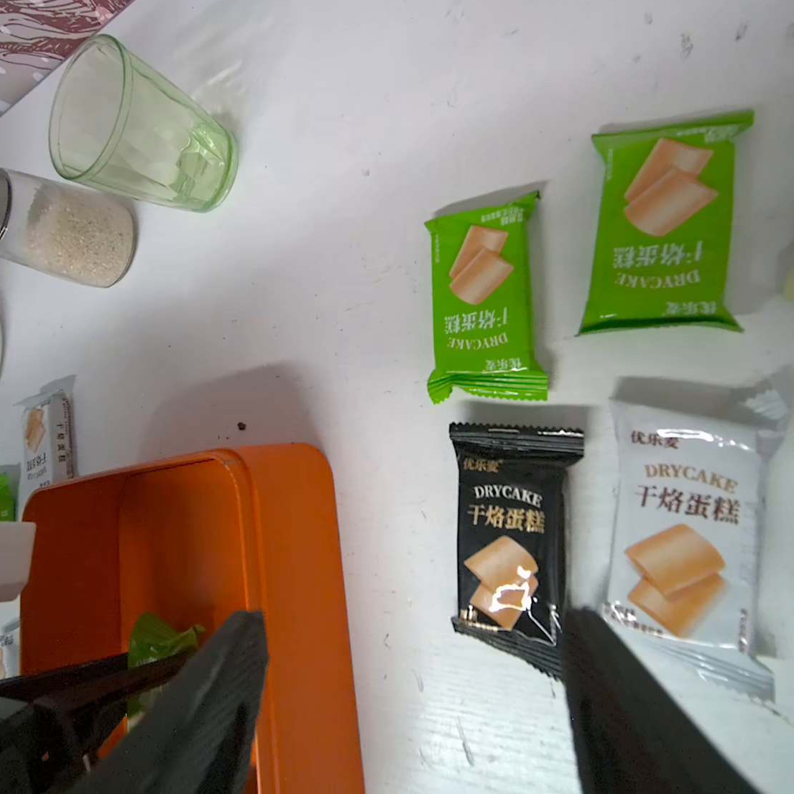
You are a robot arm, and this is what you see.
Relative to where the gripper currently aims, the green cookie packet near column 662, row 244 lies 91 mm right and 44 mm up.
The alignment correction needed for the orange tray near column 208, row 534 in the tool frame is 119 mm left and 127 mm down.
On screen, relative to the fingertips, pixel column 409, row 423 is higher.
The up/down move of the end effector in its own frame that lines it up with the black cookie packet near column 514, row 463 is 32 mm down.
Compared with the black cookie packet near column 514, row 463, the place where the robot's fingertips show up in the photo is lower.
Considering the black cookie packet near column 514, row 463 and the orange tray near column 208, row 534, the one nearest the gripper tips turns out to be the black cookie packet.
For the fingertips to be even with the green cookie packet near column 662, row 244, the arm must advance 111 mm.
